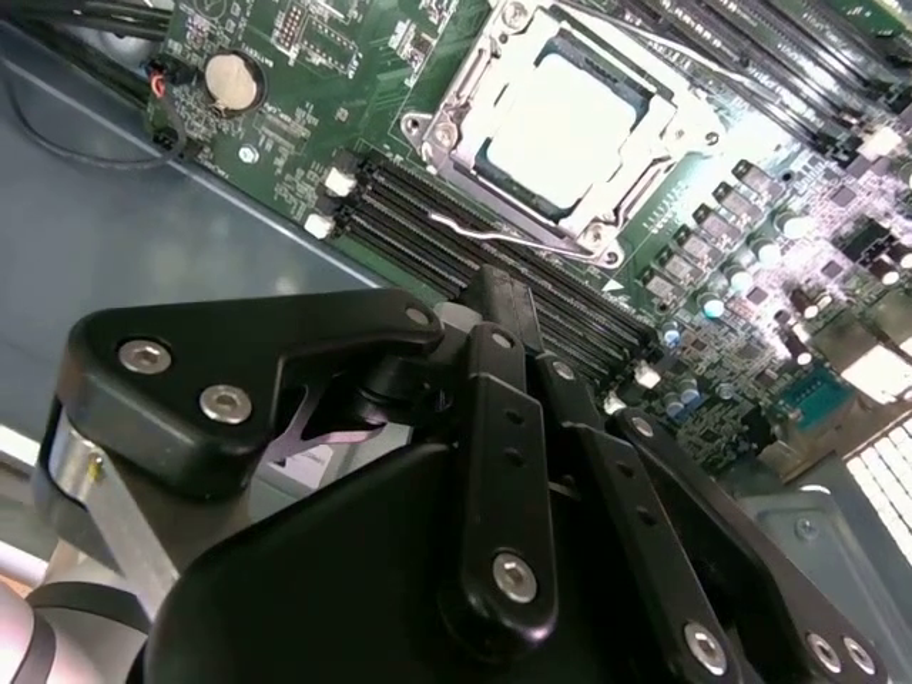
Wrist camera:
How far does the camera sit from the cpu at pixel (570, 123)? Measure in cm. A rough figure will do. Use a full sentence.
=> The z-distance from the camera to the cpu at pixel (570, 123) is 20 cm.
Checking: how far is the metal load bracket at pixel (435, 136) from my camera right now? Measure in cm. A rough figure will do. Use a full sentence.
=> Measured from the camera, the metal load bracket at pixel (435, 136) is 21 cm away.
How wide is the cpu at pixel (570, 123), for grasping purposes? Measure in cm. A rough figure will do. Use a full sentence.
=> The width across the cpu at pixel (570, 123) works out to 4 cm.
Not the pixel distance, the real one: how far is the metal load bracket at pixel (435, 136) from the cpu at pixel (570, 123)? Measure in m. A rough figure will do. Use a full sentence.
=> In the real scene, the metal load bracket at pixel (435, 136) and the cpu at pixel (570, 123) are separated by 0.05 m, point to point.
